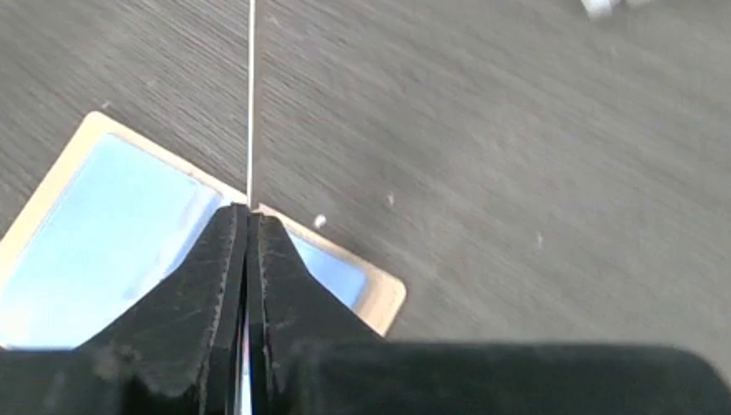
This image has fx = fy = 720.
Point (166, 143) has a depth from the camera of 302 mm.
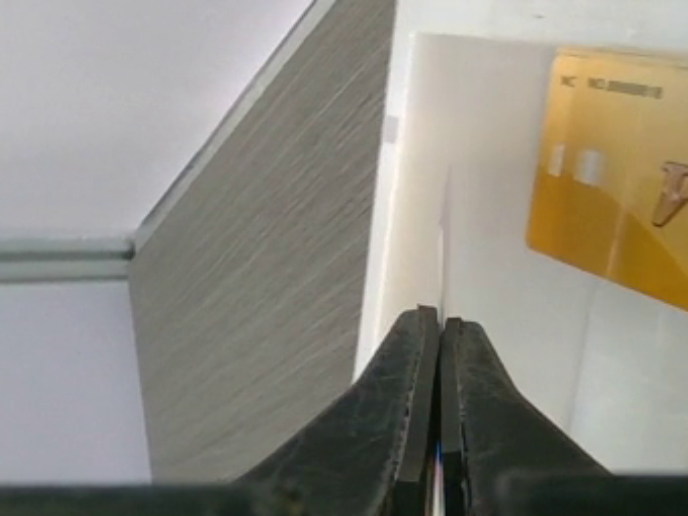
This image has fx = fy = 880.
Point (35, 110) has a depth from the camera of 525 mm.
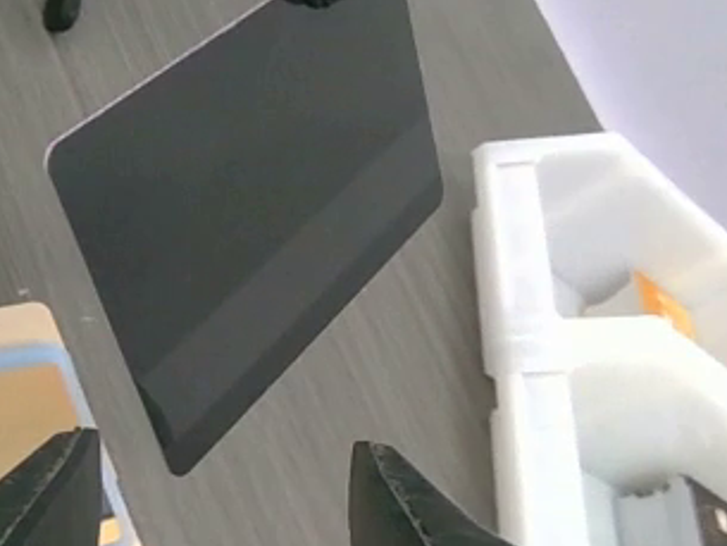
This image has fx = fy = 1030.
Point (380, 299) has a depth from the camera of 444 mm.
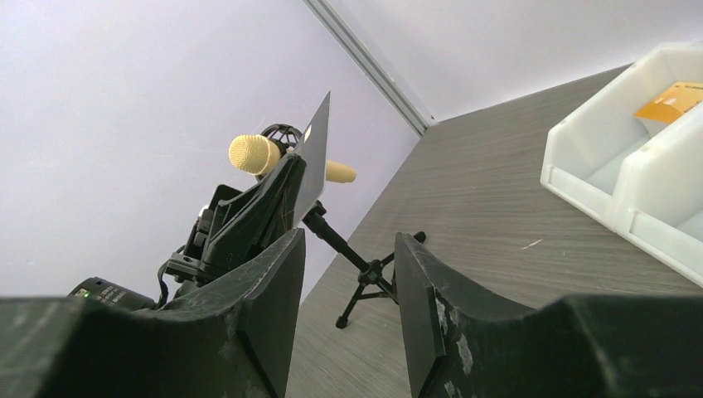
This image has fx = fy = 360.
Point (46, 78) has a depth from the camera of 582 mm.
